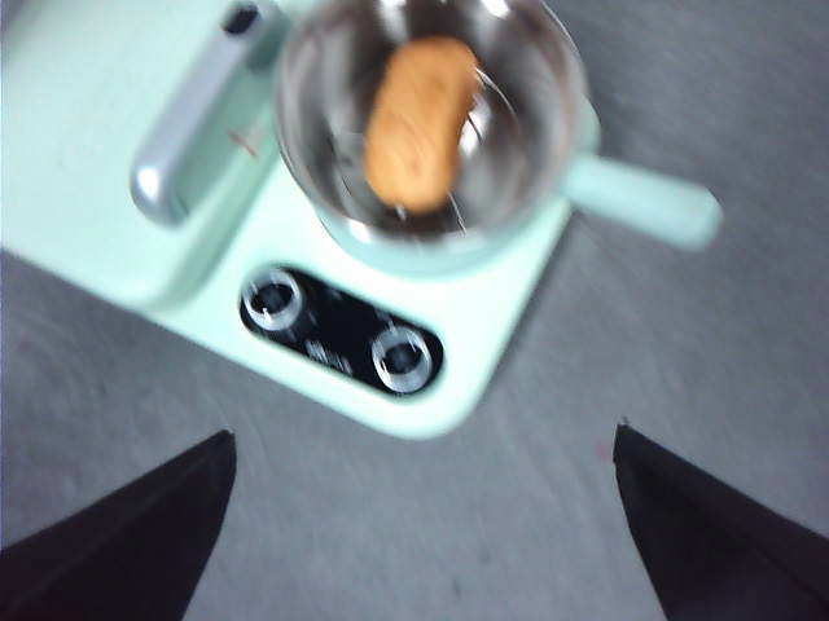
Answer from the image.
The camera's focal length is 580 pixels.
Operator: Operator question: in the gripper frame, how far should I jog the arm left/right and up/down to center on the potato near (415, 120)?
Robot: 0.005 metres left, then 0.054 metres up
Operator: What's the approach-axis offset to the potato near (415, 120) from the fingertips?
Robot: 0.197 metres
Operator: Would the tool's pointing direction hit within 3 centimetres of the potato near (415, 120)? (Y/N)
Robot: N
